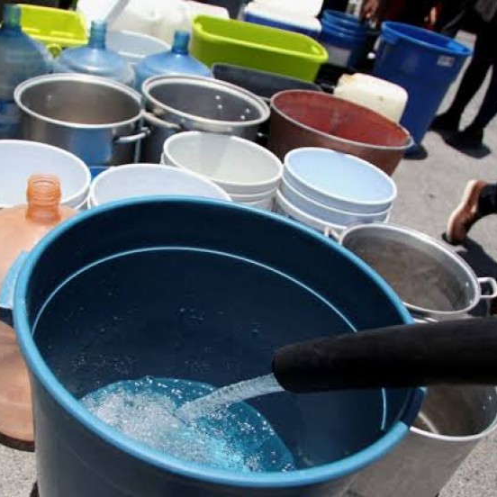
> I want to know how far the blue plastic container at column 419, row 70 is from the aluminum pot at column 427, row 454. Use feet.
Roughly 5.6 ft.
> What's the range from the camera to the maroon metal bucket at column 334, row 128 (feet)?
Roughly 7.3 ft.
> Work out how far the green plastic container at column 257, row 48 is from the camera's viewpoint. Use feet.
Roughly 7.5 ft.
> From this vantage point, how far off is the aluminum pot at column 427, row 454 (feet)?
Roughly 5.0 ft.
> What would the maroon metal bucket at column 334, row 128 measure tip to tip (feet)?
Roughly 1.2 ft.
